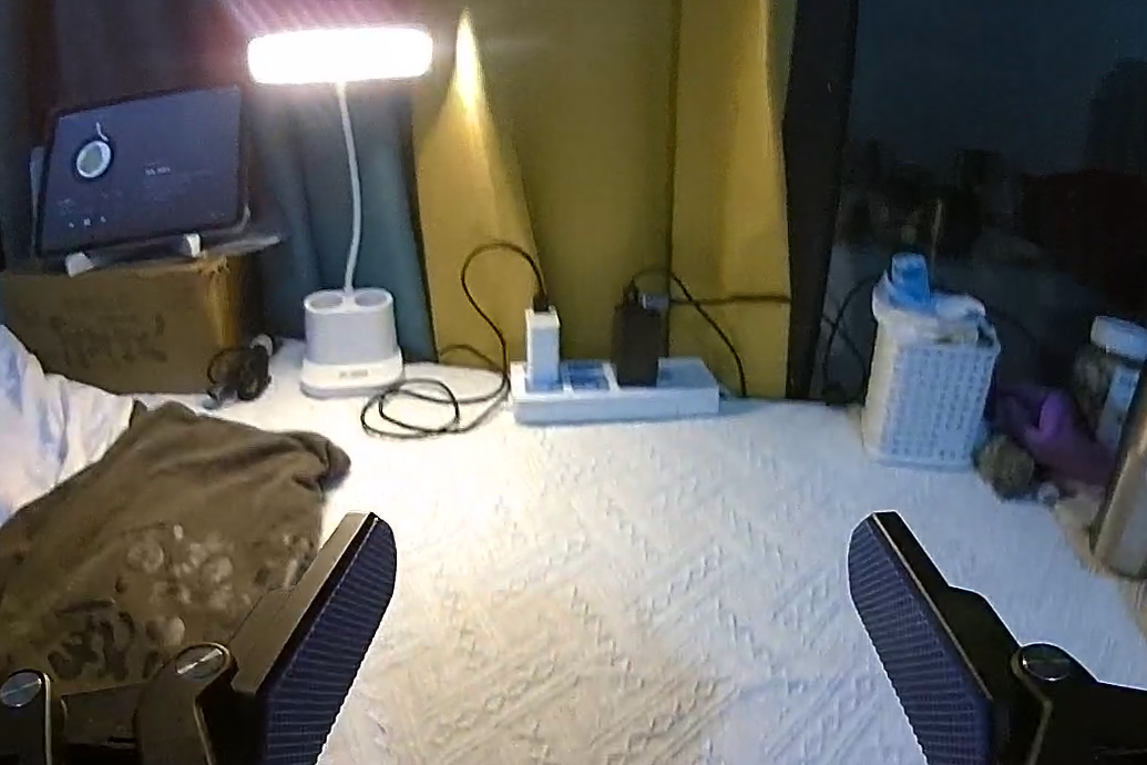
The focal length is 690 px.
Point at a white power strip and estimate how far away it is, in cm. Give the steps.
Location: (587, 395)
Opposite edges: (511, 394), (718, 385)
Span in the image = sqrt((718 - 511)**2 + (394 - 385)**2) = 207 px
Real span ~ 18.6 cm
Distance = focal length * real span / span in the image = 690 * 18.6 / 207 = 62.0 cm
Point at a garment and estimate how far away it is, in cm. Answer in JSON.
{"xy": [144, 554], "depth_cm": 33.9}
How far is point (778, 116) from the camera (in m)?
0.483
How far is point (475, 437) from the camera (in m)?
0.568
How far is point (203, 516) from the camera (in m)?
0.394
